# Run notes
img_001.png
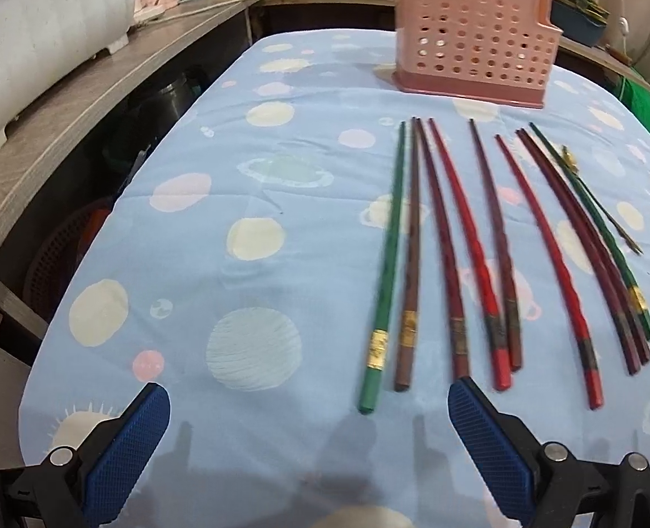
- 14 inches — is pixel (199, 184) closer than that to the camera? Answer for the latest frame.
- yes
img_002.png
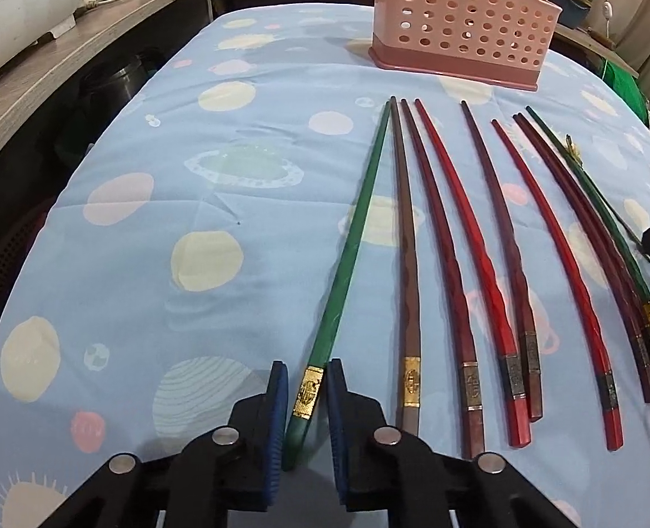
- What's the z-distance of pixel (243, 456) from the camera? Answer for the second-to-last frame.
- That's 5.1 inches.
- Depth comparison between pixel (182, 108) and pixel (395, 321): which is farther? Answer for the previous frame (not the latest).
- Farther: pixel (182, 108)
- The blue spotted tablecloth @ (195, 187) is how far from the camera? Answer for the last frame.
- Estimated at 7.1 inches.
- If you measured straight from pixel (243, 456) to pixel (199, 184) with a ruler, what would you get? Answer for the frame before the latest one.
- Looks like 7.4 inches.
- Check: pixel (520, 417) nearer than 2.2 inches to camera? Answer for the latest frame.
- no
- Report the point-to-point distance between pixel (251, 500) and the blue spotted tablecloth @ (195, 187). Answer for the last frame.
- 6.4 inches or so.
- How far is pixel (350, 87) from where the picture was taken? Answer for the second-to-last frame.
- Pixel (350, 87) sits about 12.9 inches away.
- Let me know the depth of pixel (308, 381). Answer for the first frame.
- The depth is 5.9 inches.
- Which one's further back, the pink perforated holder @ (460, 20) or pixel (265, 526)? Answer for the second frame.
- It's the pink perforated holder @ (460, 20).
